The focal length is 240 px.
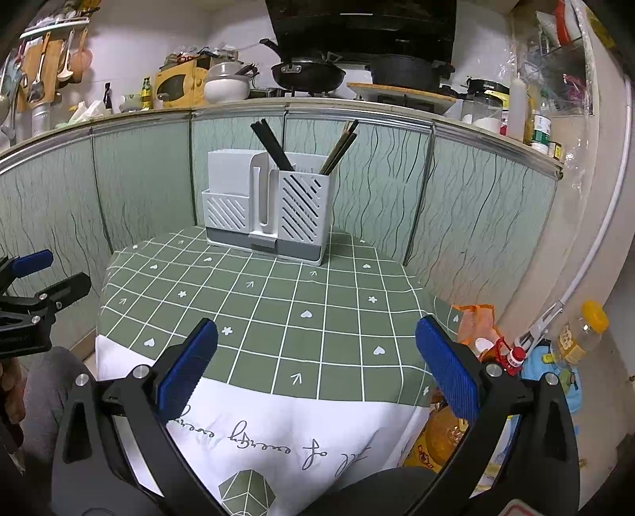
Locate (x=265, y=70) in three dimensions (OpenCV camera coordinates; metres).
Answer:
(-0.295, -1.089, 1.129)

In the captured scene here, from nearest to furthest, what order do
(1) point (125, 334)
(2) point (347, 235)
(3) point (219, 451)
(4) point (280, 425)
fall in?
(3) point (219, 451) → (4) point (280, 425) → (1) point (125, 334) → (2) point (347, 235)

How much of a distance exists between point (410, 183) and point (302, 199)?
1.317 ft

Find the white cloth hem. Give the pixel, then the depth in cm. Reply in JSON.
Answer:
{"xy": [278, 429], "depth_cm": 18.4}

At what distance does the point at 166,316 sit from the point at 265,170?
28.1 cm

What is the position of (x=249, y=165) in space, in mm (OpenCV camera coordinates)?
(-108, -146, 376)

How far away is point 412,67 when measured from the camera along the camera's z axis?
0.635 meters

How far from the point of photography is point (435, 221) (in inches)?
25.31

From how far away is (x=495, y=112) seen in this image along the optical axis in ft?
1.577

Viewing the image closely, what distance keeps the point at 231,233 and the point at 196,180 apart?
0.659 m

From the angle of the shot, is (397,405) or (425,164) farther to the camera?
(425,164)

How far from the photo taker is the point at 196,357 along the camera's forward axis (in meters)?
0.085

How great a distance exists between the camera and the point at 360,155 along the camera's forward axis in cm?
65.8

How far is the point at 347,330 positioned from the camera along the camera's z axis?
0.310 m

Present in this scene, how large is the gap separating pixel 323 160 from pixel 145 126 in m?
0.708

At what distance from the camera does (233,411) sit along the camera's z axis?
0.196 m

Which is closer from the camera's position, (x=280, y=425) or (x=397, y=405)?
(x=280, y=425)

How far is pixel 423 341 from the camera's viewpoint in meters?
0.102
